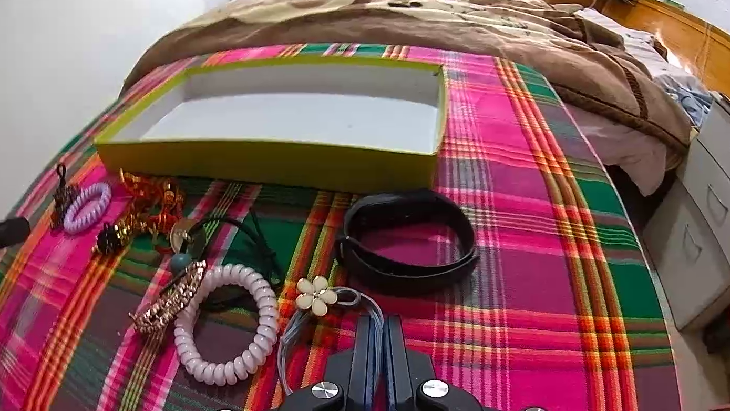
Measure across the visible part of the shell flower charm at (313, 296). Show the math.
True size ~ 1.7 cm
Edges: (297, 296), (337, 296)
Size in pixels = 337 - 297 = 40 px
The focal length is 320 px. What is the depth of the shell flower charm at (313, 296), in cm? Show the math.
Distance from the camera = focal length * true size / size in pixels = 320 * 1.7 / 40 = 13.6 cm
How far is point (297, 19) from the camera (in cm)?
68.1
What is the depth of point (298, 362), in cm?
12.2
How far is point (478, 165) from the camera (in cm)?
20.3
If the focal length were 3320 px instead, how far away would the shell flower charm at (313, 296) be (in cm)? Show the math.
Distance from the camera = focal length * true size / size in pixels = 3320 * 1.7 / 40 = 141.1 cm
